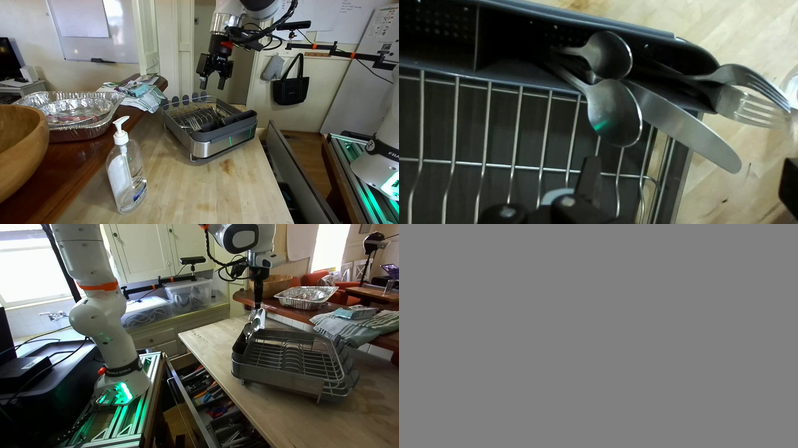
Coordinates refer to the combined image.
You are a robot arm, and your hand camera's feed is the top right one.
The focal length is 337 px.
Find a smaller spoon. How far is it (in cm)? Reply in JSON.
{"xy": [609, 55], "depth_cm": 23.7}
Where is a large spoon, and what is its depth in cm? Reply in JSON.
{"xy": [614, 113], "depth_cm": 22.2}
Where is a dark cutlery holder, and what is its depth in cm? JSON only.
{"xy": [527, 10], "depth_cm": 23.0}
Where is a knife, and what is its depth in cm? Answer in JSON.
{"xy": [688, 127], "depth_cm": 23.0}
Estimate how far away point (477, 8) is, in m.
0.231
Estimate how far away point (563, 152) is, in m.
0.385
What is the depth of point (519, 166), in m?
0.378
